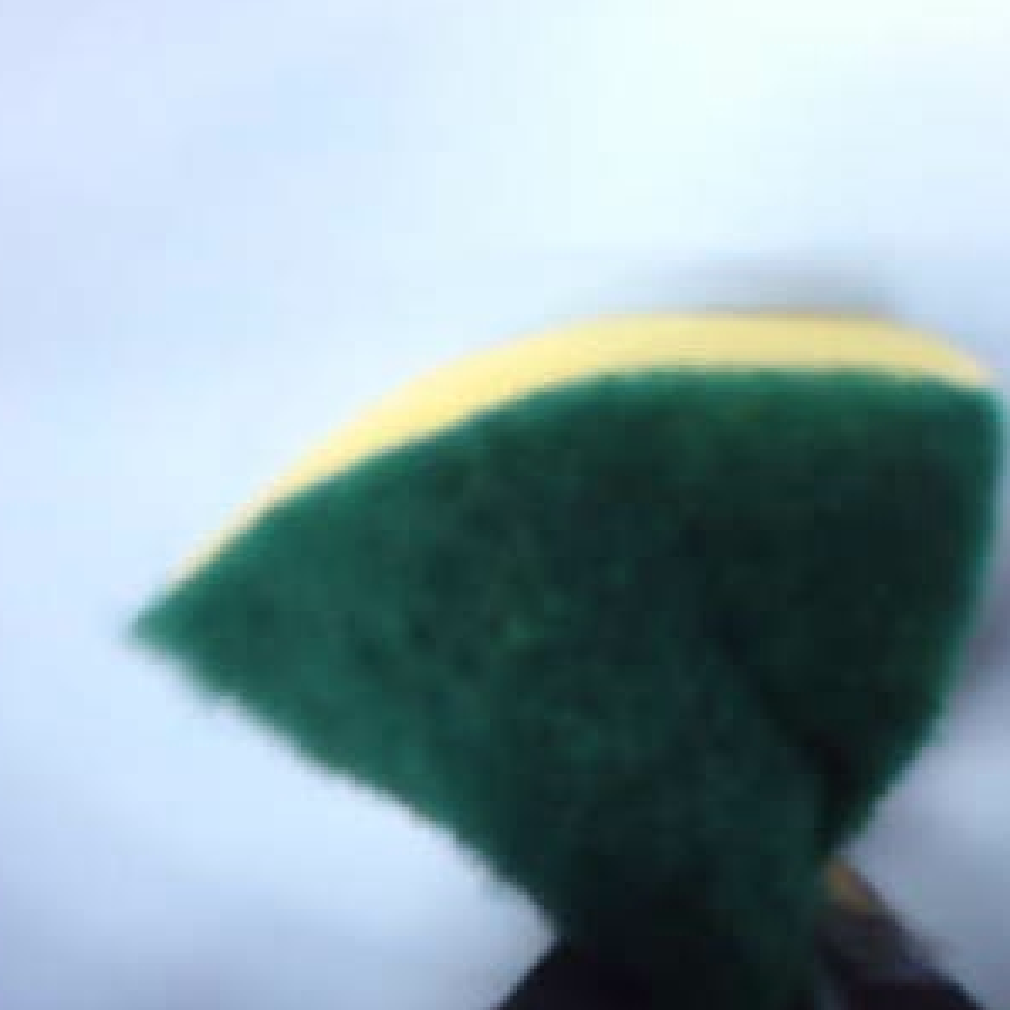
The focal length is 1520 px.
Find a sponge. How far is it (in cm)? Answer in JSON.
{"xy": [619, 599], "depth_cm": 12.3}
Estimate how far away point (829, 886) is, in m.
0.118
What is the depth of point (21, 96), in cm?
13.9
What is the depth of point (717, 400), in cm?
13.0
